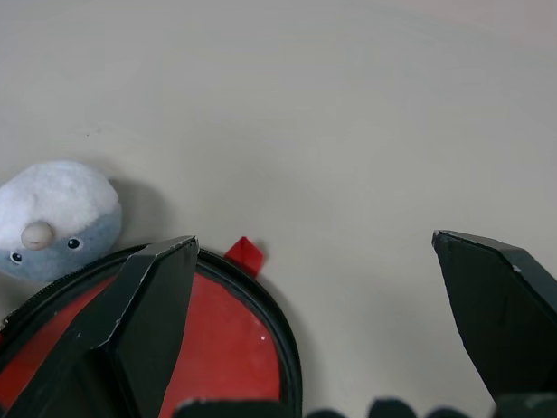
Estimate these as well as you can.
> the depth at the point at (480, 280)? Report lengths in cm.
That's 8.0 centimeters.
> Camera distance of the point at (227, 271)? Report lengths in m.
0.220 meters, roughly.
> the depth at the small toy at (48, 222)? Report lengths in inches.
Approximately 8.1 inches.
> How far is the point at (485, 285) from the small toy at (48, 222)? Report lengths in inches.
About 8.7 inches.
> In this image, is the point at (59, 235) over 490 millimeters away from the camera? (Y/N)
N
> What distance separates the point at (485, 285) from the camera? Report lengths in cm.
The depth is 7.9 centimeters.
